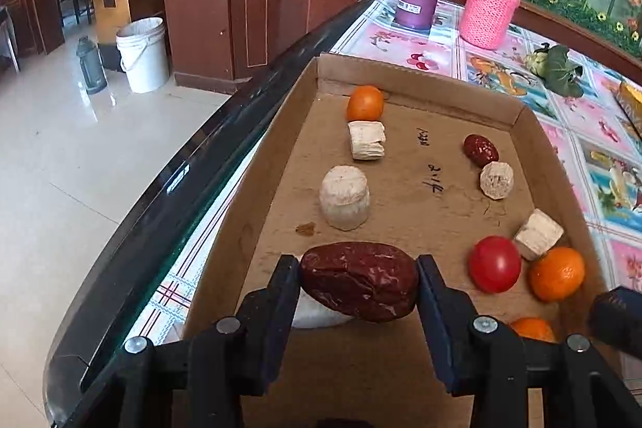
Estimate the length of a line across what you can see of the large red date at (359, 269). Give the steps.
Physical size ≈ 2.8 cm
Edges: (354, 317), (363, 241)
Size in pixels = √((363 - 354)² + (317 - 241)²) = 77 px
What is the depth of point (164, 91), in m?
1.526
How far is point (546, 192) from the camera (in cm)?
21.9
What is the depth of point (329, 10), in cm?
130.0
